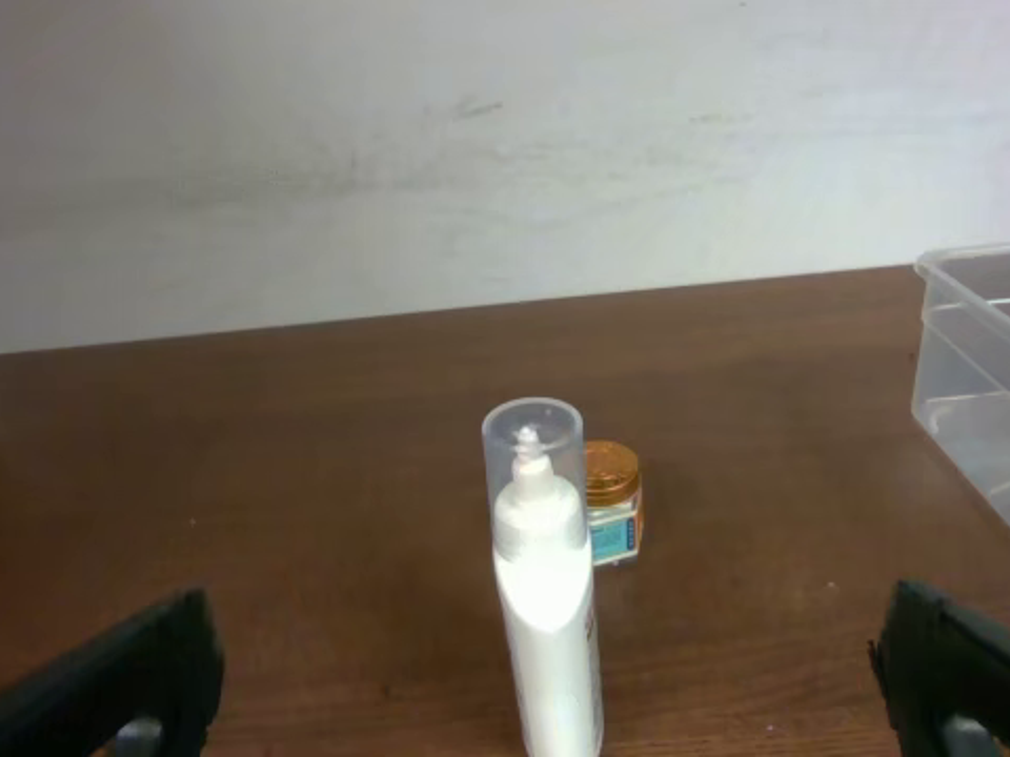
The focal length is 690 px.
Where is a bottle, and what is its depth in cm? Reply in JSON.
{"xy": [533, 427], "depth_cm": 19.2}
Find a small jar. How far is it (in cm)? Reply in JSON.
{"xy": [611, 461], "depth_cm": 31.7}
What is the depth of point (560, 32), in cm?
52.7
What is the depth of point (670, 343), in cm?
53.3
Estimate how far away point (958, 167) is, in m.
0.59
